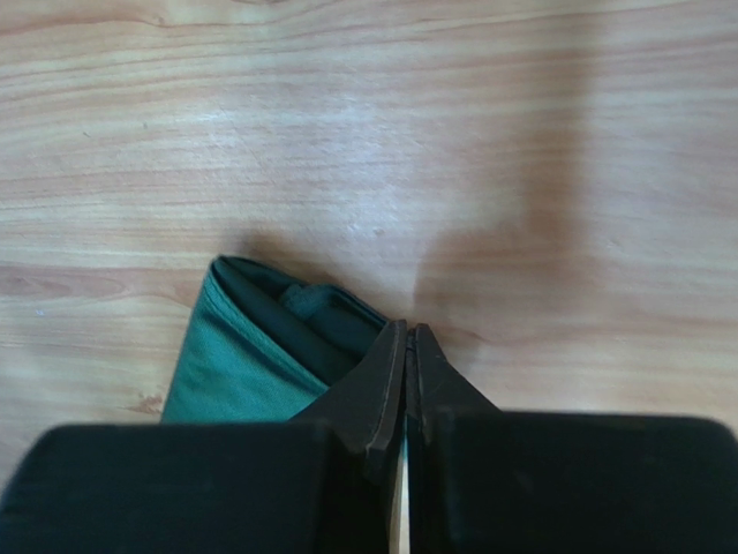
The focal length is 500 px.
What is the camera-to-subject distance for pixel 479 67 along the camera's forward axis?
12.0 centimetres

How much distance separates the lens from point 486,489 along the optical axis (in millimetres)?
31

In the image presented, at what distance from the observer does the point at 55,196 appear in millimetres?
184

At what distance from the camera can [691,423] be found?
0.032 meters

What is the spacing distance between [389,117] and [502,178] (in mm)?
35

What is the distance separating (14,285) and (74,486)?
223 mm

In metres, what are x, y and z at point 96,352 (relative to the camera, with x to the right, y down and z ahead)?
(-0.116, 0.032, 0.221)

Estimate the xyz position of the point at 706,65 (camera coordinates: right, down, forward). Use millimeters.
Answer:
(76, -47, 105)

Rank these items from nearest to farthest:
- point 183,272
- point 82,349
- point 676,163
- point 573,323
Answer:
point 676,163
point 573,323
point 183,272
point 82,349

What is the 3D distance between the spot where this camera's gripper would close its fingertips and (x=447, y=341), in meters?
0.021

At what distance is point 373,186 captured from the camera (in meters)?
0.144

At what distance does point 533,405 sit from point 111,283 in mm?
163

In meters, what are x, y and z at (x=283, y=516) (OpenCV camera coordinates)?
(-0.005, 0.015, 0.031)

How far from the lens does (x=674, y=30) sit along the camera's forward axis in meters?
0.104

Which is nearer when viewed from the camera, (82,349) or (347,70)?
(347,70)

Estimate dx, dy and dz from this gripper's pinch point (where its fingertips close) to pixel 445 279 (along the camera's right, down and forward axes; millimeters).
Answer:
(13, -16, 3)

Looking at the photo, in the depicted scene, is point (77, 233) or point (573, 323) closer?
point (573, 323)

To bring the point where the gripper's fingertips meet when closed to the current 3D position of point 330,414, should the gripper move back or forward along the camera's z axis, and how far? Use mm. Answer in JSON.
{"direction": "back", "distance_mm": 69}

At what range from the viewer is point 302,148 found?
0.145 metres

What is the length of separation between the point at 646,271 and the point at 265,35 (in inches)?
4.77

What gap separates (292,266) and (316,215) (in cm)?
2.2

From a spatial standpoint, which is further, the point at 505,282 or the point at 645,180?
the point at 505,282

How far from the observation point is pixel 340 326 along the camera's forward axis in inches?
6.32

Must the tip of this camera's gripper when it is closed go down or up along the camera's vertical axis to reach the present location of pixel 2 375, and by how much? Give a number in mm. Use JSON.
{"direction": "down", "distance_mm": 31}

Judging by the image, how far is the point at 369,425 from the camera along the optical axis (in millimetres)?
74

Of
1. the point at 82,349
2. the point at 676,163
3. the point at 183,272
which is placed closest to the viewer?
the point at 676,163

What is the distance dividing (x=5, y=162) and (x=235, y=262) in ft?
0.305
